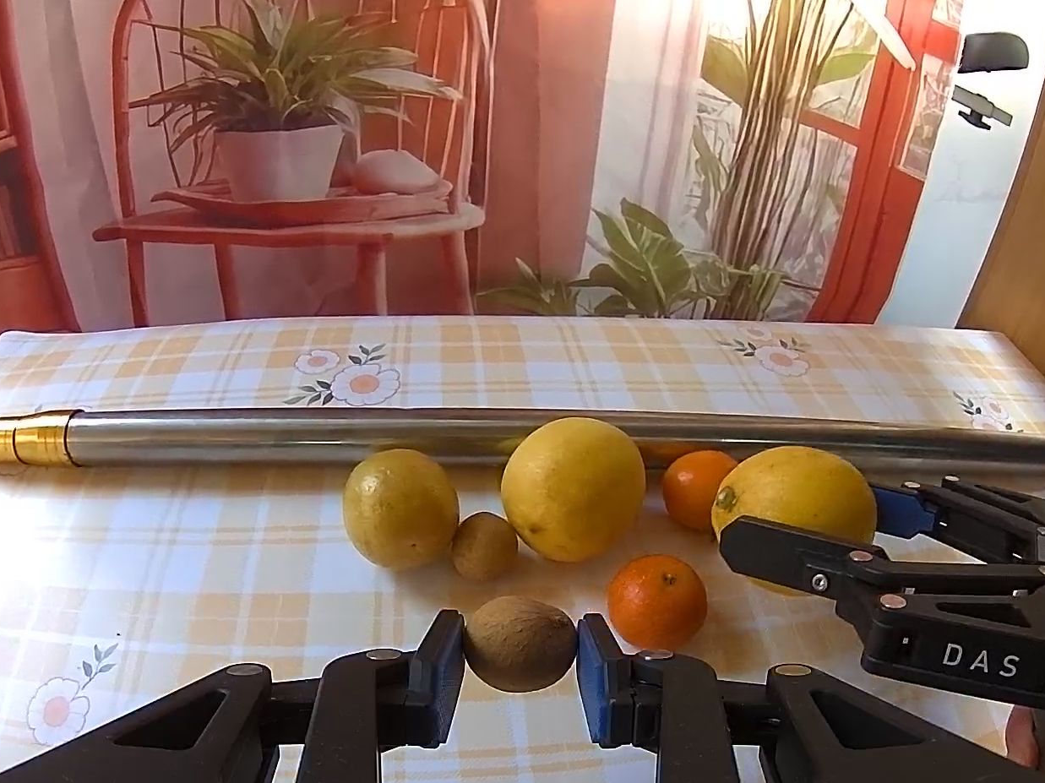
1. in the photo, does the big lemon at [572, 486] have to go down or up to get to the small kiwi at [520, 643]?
down
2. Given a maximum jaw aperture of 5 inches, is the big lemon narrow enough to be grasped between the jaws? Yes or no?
yes
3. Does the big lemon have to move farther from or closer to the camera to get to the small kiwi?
closer
